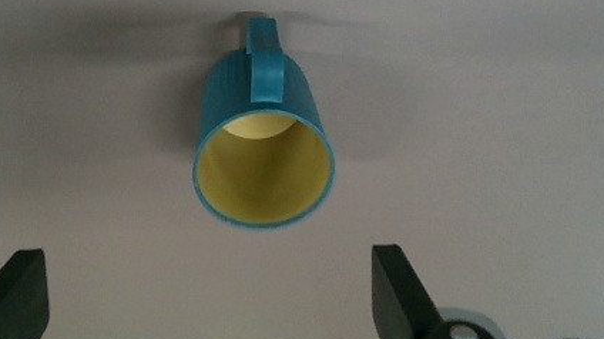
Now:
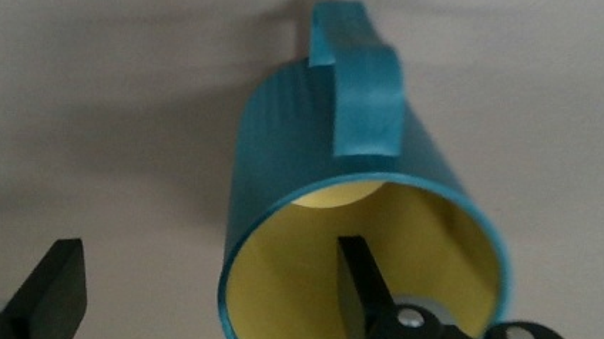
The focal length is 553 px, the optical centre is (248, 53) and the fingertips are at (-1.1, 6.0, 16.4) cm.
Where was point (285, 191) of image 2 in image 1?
[225, 118]
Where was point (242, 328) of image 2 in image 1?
[200, 184]
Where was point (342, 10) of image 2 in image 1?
[262, 25]
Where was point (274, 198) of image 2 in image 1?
[219, 121]
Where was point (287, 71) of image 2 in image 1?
[233, 57]
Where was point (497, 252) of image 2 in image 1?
[330, 156]
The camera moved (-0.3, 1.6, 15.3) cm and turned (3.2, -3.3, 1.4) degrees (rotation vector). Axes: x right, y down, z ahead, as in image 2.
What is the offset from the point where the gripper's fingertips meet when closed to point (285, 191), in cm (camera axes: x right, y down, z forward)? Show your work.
In image 1: (225, 118)
Lens distortion: small
Without the rotation = (225, 118) rotated by (-3.2, 3.3, -1.4) degrees = (259, 150)
Shift in y = 150 - 191 = -41 px
Pixels from centre = 150 - 53 = 97 px
Depth = (focal length * move down - pixels from centre * move ahead) / shift = (553 * 1.6 - 97 * 15.3) / (-41) = (884.8 - 1484.1) / (-41) = -599.3 / (-41) = 14.6 cm
Right of the camera = (x - centre x) * depth / focal length = (285 - 248) * 14.6 / 553 = 1.0 cm
Down from the camera = (y - centre y) * depth / focal length = (191 - 53) * 14.6 / 553 = 3.6 cm
From the fingertips = (right, down, depth) - fingertips = (1.0, 3.6, 14.6) - (-1.1, 6.0, 16.4) = (2.1, -2.4, -1.8) cm
Is that point where the fingertips would close? no
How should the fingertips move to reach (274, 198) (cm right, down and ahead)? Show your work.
In image 1: (219, 121)
Lens distortion: small
Without the rotation = (219, 121) rotated by (-3.2, 3.3, -1.4) degrees = (253, 153)
Shift in y = 153 - 198 = -45 px
Pixels from centre = 153 - 53 = 100 px
Depth = (focal length * move down - pixels from centre * move ahead) / shift = (553 * 1.6 - 100 * 15.3) / (-45) = (884.8 - 1530) / (-45) = -645.2 / (-45) = 14.3 cm
Right of the camera = (x - centre x) * depth / focal length = (274 - 248) * 14.3 / 553 = 0.7 cm
Down from the camera = (y - centre y) * depth / focal length = (198 - 53) * 14.3 / 553 = 3.7 cm
From the fingertips = (right, down, depth) - fingertips = (0.7, 3.7, 14.3) - (-1.1, 6.0, 16.4) = (1.8, -2.3, -2.1) cm
Is that point where the fingertips would close? no
